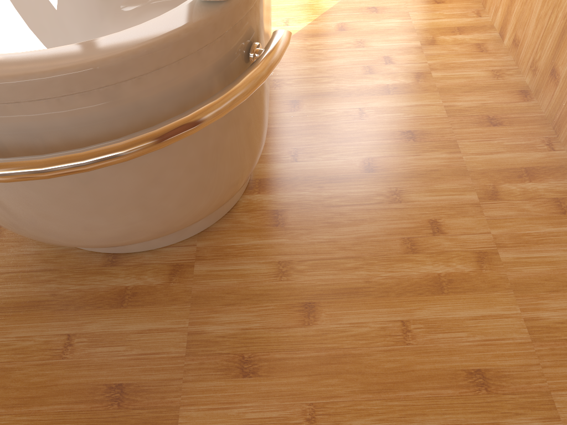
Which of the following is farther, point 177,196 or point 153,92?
point 177,196

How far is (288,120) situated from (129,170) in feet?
2.84

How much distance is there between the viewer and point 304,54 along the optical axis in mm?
1978

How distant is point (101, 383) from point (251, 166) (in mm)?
629

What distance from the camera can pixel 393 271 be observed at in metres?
1.31

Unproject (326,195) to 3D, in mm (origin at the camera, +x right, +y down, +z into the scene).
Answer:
(131, -53, 1496)

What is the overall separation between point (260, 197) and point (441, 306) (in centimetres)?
61

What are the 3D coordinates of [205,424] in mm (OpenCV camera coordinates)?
(-171, 466, 1080)

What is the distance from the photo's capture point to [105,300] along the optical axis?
4.22 feet

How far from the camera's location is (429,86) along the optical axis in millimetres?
1819

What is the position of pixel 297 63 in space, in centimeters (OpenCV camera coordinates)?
(5, -59, 194)

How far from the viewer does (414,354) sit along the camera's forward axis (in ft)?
3.83

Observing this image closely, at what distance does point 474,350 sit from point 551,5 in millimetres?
1195

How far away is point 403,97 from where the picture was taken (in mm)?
1783

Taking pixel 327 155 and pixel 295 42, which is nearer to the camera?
pixel 327 155

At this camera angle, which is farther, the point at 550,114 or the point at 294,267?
the point at 550,114

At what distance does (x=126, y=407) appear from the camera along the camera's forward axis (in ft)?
3.64

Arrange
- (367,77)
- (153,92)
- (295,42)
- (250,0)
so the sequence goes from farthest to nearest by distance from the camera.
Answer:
1. (295,42)
2. (367,77)
3. (250,0)
4. (153,92)

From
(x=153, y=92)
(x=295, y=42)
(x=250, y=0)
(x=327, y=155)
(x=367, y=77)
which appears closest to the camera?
(x=153, y=92)

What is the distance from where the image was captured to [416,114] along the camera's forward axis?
1.72 meters

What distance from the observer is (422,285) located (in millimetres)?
1285

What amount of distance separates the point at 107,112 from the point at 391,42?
149 centimetres

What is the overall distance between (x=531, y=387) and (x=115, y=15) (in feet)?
6.65
